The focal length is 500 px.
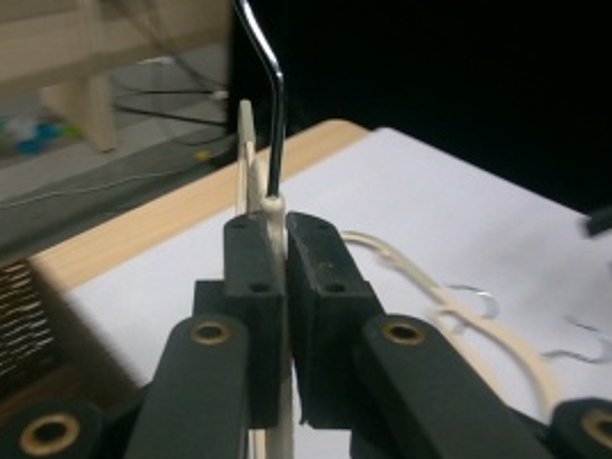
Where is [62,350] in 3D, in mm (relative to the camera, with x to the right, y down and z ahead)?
(-210, 106, 405)

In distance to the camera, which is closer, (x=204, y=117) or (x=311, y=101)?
(x=311, y=101)

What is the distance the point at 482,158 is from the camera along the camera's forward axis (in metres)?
1.159

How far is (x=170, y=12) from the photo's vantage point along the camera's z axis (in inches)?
63.04

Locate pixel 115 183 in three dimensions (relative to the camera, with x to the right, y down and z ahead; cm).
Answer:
(-69.4, -16.6, 172.2)

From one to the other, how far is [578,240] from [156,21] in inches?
57.11

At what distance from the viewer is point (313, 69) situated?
4.672 feet

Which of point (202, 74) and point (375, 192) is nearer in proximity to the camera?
point (375, 192)

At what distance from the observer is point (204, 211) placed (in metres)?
0.624

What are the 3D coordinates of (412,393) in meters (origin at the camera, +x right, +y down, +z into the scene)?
(0.012, 0.019, 0.061)

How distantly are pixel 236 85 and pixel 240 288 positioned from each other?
160.1cm

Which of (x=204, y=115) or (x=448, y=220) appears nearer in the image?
(x=448, y=220)

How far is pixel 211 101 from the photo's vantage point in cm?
217.5

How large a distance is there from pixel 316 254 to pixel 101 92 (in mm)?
1724

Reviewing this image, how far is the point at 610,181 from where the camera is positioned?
101.3 cm

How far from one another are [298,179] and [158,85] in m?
1.782

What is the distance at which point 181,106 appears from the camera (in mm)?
2141

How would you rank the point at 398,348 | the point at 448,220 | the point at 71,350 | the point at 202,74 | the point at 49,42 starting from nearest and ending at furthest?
the point at 398,348 < the point at 71,350 < the point at 448,220 < the point at 49,42 < the point at 202,74

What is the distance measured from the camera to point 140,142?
1.931 m

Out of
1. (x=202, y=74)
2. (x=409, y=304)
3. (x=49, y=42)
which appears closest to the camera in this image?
(x=409, y=304)

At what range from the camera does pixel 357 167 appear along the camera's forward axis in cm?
69.2

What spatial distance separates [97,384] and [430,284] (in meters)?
0.339
